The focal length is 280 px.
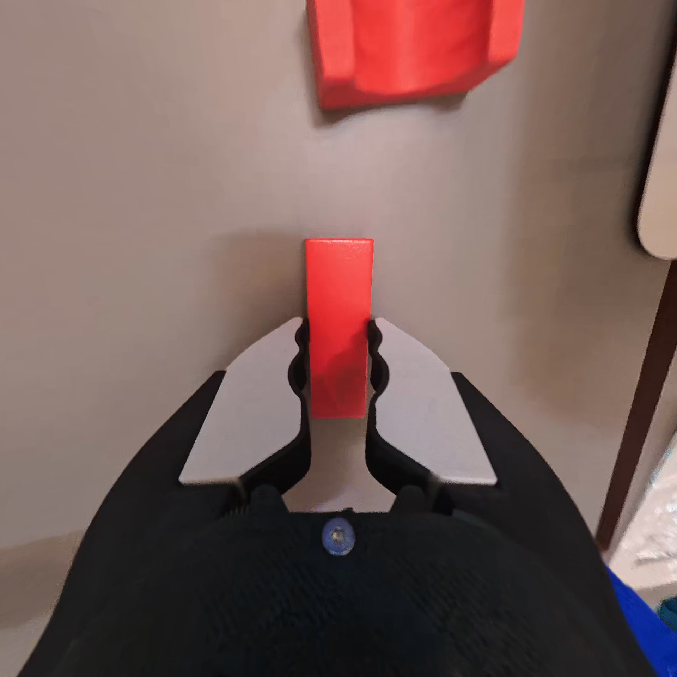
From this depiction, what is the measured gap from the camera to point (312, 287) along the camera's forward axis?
0.127 m

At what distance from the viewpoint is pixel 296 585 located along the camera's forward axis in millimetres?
44

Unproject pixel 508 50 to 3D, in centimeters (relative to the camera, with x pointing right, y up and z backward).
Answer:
(5.2, 8.8, -8.6)

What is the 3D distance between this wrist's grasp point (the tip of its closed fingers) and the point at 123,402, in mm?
128

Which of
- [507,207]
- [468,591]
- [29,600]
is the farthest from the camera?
[29,600]

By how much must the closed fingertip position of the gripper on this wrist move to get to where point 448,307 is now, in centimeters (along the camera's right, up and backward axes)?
(6.0, 0.9, -1.0)

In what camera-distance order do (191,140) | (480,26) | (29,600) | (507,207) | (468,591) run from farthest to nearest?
(29,600)
(507,207)
(191,140)
(480,26)
(468,591)

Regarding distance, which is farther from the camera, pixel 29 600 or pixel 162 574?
pixel 29 600

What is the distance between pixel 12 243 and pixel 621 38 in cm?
26.1

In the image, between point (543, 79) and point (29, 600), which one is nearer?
point (543, 79)

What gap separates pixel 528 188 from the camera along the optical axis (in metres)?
0.133

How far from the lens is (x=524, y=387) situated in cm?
18.5

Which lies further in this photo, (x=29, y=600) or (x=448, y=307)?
(x=29, y=600)

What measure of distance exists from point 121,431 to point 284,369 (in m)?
0.137

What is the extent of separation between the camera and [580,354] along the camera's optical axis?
178 mm

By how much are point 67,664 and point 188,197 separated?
0.440 ft

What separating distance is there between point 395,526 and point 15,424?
21.5 centimetres

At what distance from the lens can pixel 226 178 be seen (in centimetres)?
11.9

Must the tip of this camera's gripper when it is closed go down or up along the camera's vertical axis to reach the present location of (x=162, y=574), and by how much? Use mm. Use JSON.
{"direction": "down", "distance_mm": 45}

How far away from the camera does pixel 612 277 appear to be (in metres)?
0.157

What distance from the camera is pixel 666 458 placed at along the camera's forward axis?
9.01 inches

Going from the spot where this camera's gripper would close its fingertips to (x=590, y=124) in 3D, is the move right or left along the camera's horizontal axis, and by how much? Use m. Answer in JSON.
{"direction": "right", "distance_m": 0.110}

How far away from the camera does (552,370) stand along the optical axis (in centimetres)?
18.1

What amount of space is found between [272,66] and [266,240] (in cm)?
6.2

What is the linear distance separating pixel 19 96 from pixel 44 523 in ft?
0.797

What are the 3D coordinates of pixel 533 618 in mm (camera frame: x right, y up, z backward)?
(28, -40, -41)

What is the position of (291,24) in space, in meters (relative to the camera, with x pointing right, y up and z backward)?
(-0.017, 0.111, -0.101)
